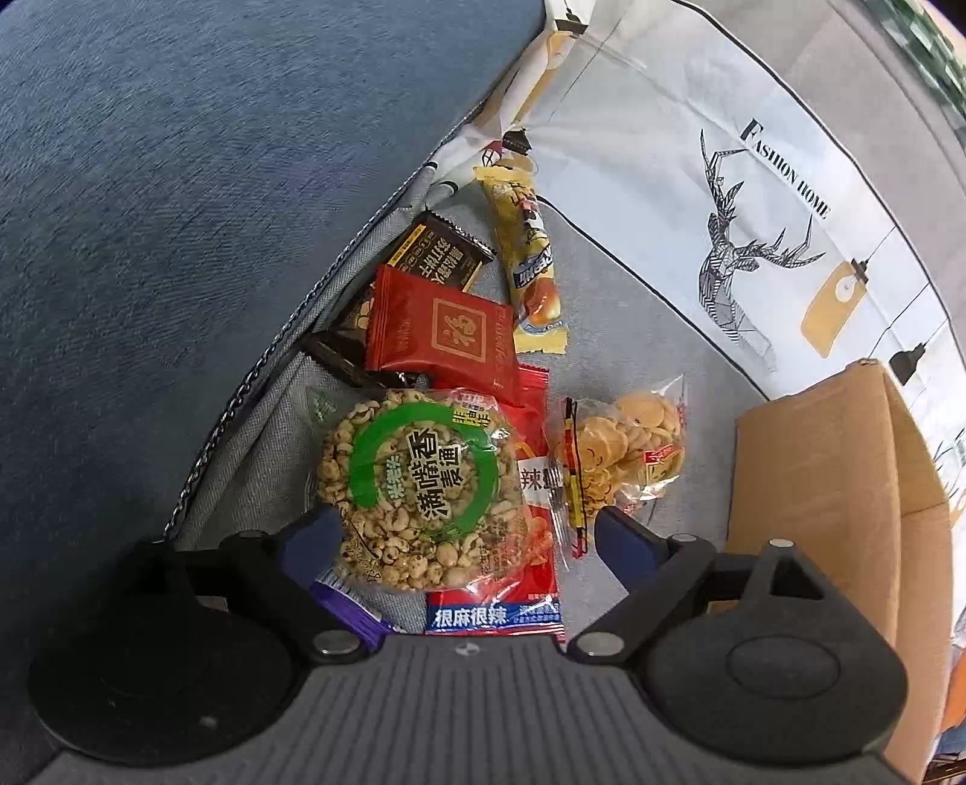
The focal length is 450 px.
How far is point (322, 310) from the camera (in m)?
0.202
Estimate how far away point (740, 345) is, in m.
0.354
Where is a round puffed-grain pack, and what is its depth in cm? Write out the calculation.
Location: (419, 488)
Edges: (410, 389), (432, 590)
Size in the image = √((432 − 410)² + (590 − 389)²) = 202 px
True size ≈ 8.0 cm
Depth = focal length × true size ÷ size in the image = 450 × 8.0 ÷ 202 = 17.8 cm
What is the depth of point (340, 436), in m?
0.171
